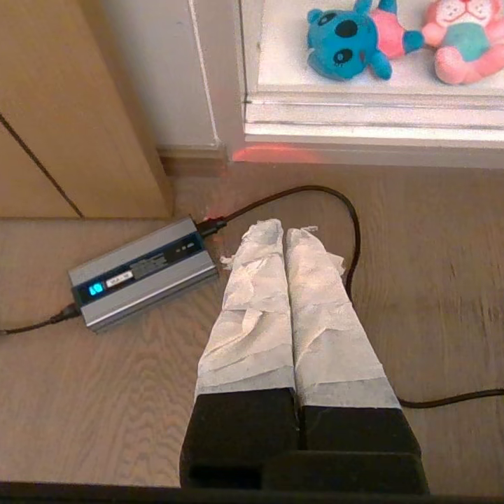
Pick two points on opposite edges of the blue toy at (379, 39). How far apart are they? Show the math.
Physical size ≈ 19.9 cm
Endpoints: (307, 40), (423, 39)
Apparent size = √((423 - 307)² + (40 - 39)²) = 116 px
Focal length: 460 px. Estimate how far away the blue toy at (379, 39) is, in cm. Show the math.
Depth = focal length · physical size / apparent size = 460 · 19.9 / 116 = 78.9 cm
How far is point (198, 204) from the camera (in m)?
0.851
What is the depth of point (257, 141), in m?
0.828
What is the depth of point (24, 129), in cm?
59.3
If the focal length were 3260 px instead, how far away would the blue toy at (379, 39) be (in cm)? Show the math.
Depth = focal length · physical size / apparent size = 3260 · 19.9 / 116 = 559.3 cm
